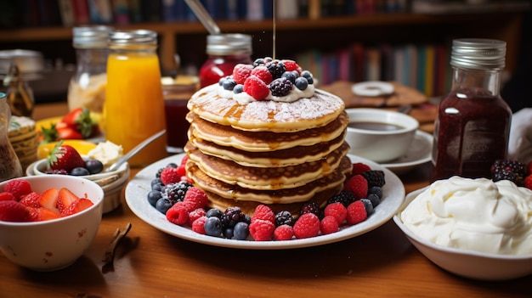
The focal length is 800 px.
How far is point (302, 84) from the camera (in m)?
0.736
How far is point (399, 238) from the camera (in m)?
0.705
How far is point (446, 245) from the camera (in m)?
0.634
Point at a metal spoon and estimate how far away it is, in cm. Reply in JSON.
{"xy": [135, 151], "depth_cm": 80.3}
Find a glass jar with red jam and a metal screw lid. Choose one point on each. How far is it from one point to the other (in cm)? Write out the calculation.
Glass jar with red jam: pixel (472, 113), depth: about 75.0 cm
Metal screw lid: pixel (478, 53), depth: about 73.9 cm
Offset across the image: about 5.5 cm
Depth offset = 75.0 - 73.9 = 1.1 cm
Straight-line distance = sqrt(offset across the image^2 + depth offset^2) = sqrt(5.5^2 + 1.1^2) = 5.6 cm
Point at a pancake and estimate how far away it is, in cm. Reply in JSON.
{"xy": [263, 137], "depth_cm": 70.1}
